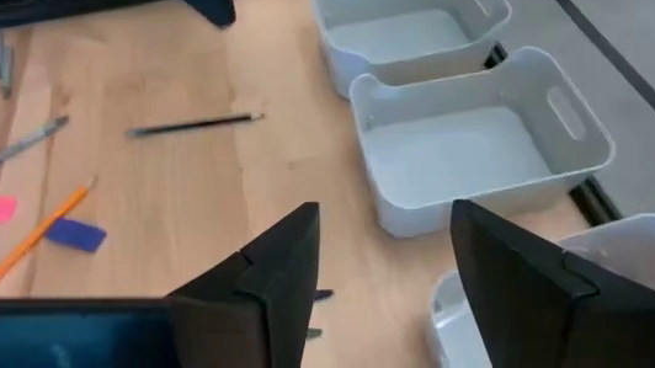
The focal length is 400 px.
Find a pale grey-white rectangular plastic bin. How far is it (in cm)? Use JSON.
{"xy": [490, 138], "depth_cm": 41.2}
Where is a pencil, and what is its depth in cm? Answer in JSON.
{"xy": [22, 249], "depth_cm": 35.1}
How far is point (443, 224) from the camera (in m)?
0.341
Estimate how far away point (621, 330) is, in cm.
4.9
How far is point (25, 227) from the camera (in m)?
0.367
